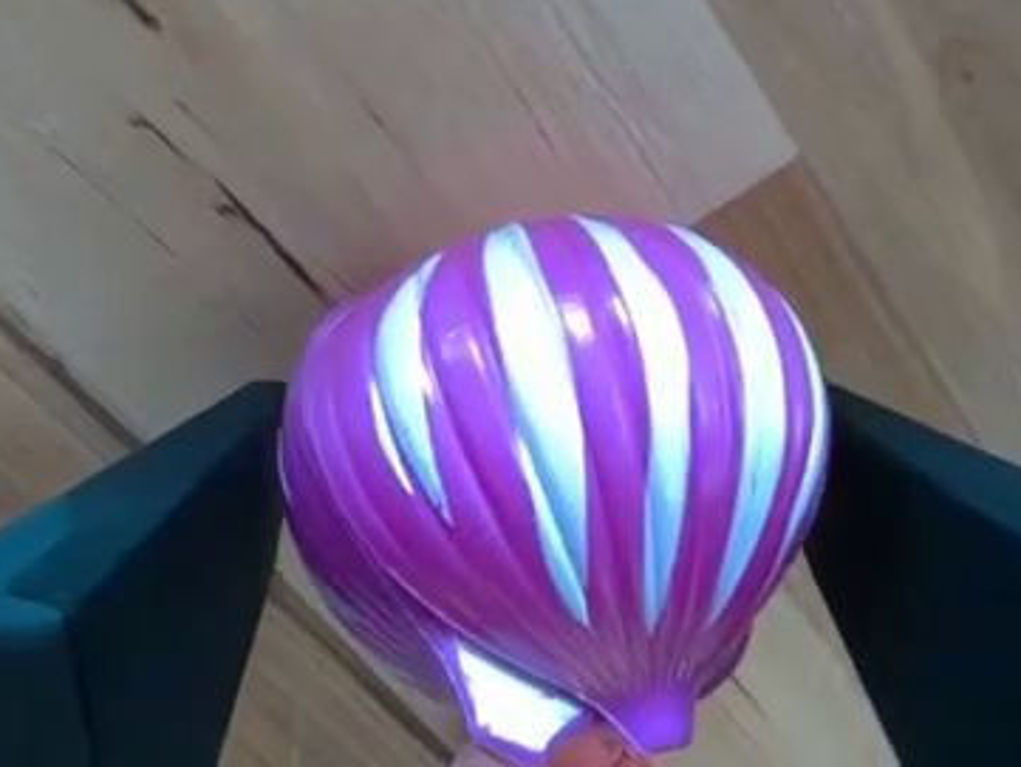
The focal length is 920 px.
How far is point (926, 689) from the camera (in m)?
0.08
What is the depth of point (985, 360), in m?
0.12
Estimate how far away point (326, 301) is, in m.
0.11
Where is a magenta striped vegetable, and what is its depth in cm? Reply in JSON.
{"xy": [558, 437], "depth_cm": 7.1}
